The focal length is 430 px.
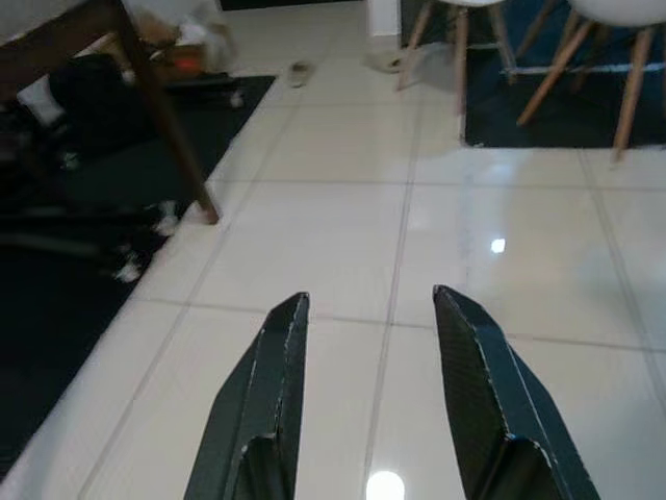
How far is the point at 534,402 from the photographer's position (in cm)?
7.1

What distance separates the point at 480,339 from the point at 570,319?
0.987 meters

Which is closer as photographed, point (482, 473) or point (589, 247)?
point (482, 473)

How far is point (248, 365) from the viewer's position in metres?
0.083

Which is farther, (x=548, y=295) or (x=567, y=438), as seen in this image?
(x=548, y=295)

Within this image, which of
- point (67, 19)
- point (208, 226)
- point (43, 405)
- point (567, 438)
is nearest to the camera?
point (567, 438)

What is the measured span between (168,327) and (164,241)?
32.3 centimetres

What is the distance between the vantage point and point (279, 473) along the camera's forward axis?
7.2cm

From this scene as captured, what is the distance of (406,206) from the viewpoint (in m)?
1.221

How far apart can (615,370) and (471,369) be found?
96.4cm

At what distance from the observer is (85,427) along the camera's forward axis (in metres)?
0.907

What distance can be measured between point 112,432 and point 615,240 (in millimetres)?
1244

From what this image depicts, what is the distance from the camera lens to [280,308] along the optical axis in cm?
10.1

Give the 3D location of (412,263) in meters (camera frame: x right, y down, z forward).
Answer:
(0.197, 0.033, 1.084)

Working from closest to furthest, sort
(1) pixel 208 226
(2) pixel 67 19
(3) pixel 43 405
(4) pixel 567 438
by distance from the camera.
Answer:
(4) pixel 567 438
(2) pixel 67 19
(3) pixel 43 405
(1) pixel 208 226

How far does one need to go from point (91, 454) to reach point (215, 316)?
379 mm

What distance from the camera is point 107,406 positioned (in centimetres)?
93.1

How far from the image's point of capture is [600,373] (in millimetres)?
852

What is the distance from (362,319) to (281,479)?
0.934 meters

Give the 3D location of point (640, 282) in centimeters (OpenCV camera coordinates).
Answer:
(69.7, 7.4, 95.9)

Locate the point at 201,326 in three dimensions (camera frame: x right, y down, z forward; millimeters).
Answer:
(-330, 188, 1041)

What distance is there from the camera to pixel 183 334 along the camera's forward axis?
1.031 metres
